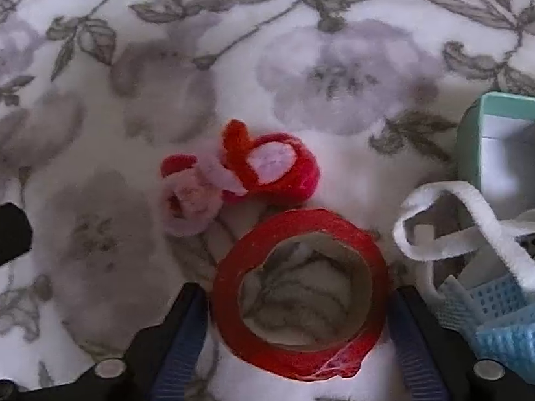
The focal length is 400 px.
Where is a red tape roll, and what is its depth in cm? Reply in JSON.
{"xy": [340, 357], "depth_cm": 11.3}
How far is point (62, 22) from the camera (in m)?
0.190
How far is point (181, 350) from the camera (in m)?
0.092
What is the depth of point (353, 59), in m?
0.163
